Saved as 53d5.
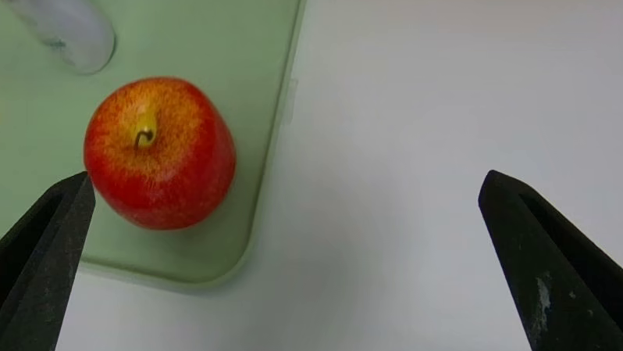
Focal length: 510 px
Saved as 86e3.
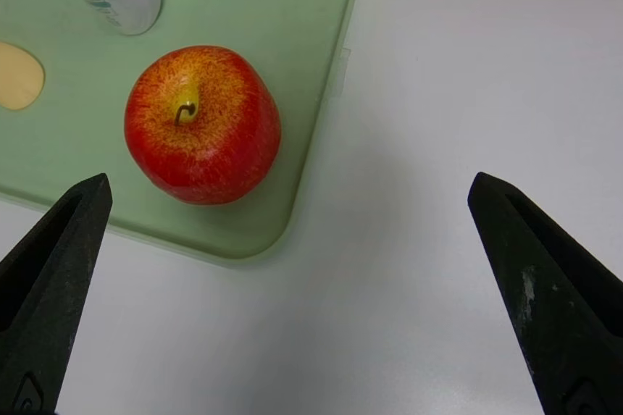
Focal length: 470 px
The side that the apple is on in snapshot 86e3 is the left.
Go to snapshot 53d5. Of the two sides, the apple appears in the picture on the left.
